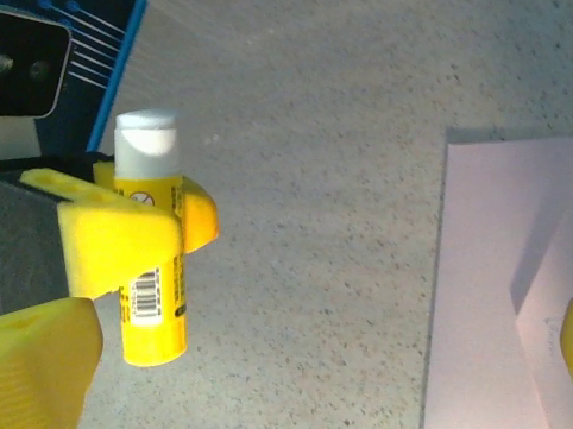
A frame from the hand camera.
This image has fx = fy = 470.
What offset, measured in the gripper's frame, separates the fingertips from the held glue stick at column 155, row 328? Measure in cm. Format: JSON Positive means right and up and forward.
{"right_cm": -6.5, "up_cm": -6.6, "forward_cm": 5.8}
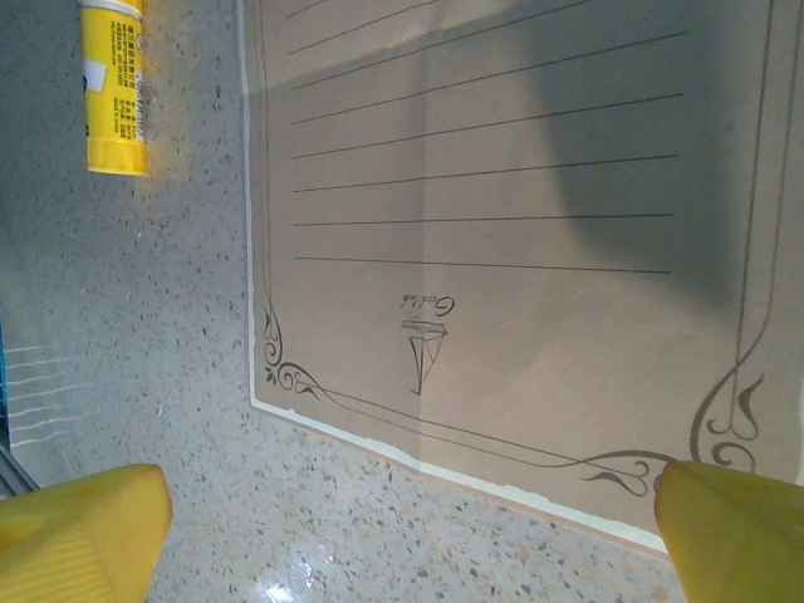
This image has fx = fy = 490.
What offset, measured in the gripper's frame, separates the fingertips from the letter? Measure in cm. Format: JSON Count right and up and forward as positive.
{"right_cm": 2.4, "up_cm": 4.3, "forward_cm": 5.9}
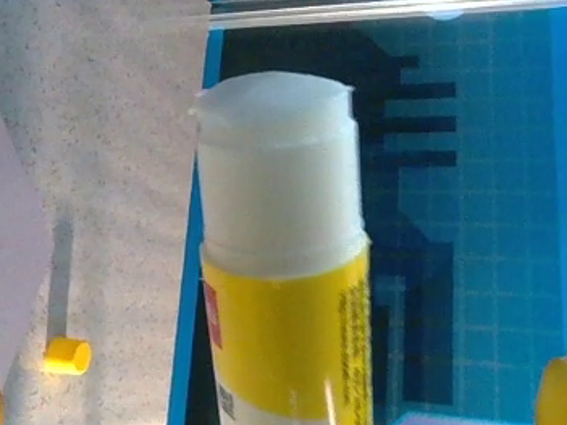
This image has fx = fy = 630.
What offset, measured in the gripper's frame, separates the fingertips from the glue stick? Measure in cm. Format: JSON Use signs: + is right and up and forward.
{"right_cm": 0.2, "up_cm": 1.4, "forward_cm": -0.1}
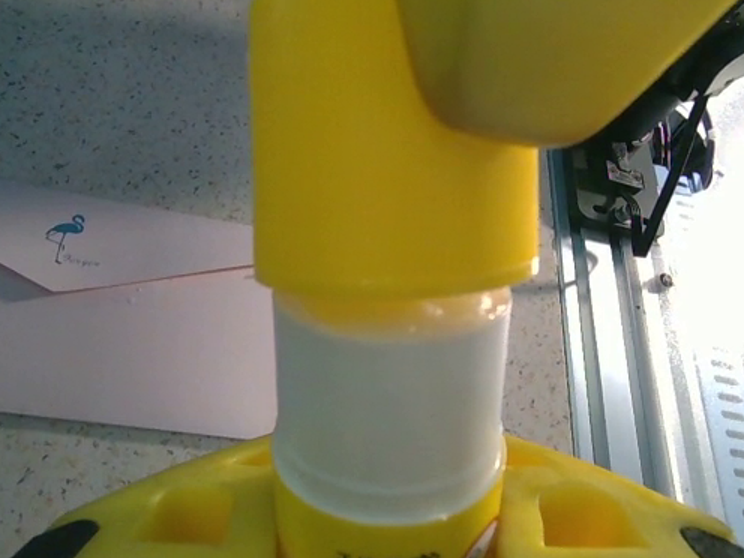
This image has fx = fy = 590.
What offset, measured in the gripper's frame, separates the fingertips from the white glue stick at column 390, row 408? Measure in cm. Format: JSON Count right and up and forward as positive.
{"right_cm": 0.1, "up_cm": 3.5, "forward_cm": -2.5}
